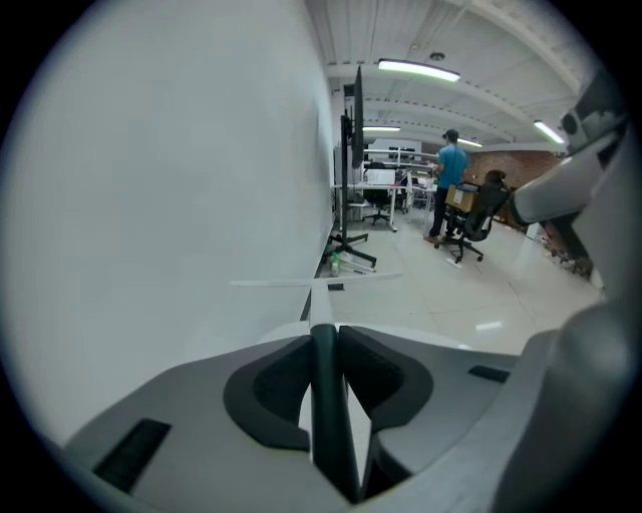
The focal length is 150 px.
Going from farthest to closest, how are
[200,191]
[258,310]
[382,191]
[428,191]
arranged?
[382,191], [428,191], [258,310], [200,191]

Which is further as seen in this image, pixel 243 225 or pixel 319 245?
pixel 319 245

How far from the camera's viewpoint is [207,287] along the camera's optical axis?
288mm

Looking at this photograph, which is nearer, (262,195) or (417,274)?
(262,195)

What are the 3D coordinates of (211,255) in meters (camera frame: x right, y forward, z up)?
(-0.253, 0.302, -0.001)

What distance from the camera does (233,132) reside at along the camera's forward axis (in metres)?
0.31

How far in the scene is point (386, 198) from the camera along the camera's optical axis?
8.648 ft

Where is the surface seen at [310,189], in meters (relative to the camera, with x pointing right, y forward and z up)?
(-0.086, 1.092, 0.499)

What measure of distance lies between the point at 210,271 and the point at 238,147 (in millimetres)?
340

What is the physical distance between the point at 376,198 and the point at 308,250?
2200mm

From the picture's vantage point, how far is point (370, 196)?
2.74 metres

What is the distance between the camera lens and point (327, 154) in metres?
1.77

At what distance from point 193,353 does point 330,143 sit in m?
2.65

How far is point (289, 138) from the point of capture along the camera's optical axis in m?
0.65

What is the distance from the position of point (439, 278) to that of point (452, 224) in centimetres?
77.6

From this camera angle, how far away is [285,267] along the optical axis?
0.71 m

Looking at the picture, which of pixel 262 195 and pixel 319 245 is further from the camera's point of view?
pixel 319 245

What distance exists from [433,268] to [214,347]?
1.87 metres

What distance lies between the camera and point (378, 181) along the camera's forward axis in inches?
87.46

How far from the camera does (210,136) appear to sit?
242mm

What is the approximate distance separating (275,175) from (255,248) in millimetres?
320

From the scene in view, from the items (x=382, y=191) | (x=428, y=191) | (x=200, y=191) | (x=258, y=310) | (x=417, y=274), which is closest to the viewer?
(x=200, y=191)

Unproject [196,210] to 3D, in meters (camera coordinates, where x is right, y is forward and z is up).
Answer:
(-0.258, 0.252, 0.092)
